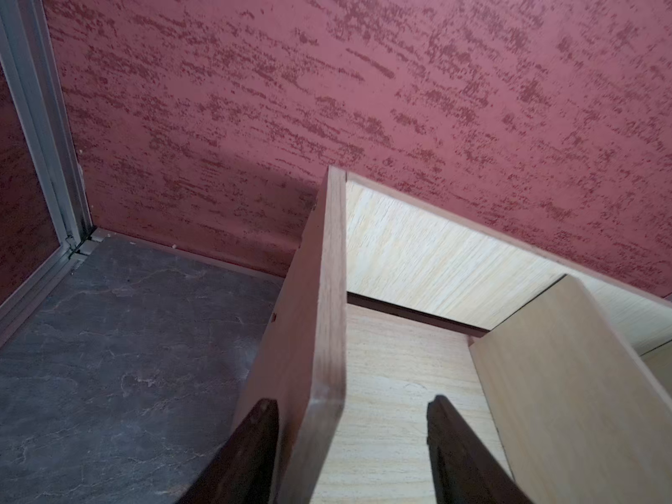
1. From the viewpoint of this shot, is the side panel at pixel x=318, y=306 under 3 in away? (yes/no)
no
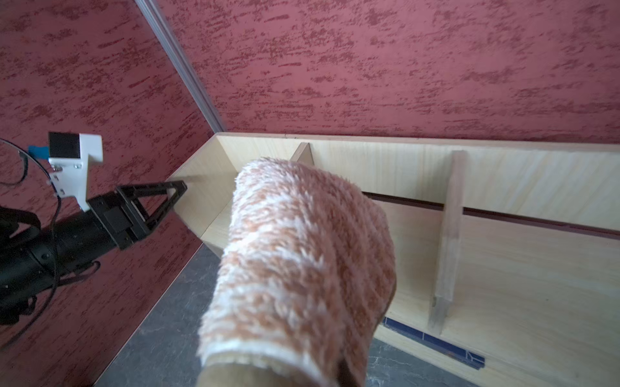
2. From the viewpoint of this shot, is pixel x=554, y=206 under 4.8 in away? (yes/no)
no
